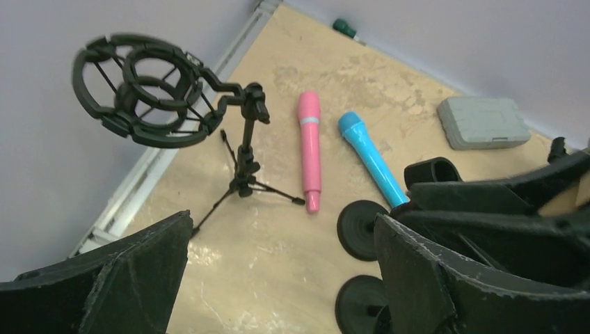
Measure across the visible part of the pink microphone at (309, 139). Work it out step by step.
Actual size ≈ 23.5 cm
Edge pixels: (309, 91), (310, 213)
Size in the image = √((310 - 309)² + (213 - 91)²) = 122 px
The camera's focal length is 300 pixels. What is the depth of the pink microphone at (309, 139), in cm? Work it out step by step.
Distance from the camera = focal length · actual size / size in the image = 300 · 23.5 / 122 = 57.8 cm
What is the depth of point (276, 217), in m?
0.513
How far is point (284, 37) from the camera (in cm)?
67.6
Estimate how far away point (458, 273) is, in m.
0.076
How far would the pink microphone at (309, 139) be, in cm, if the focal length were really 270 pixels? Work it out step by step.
Distance from the camera = focal length · actual size / size in the image = 270 · 23.5 / 122 = 52.0 cm
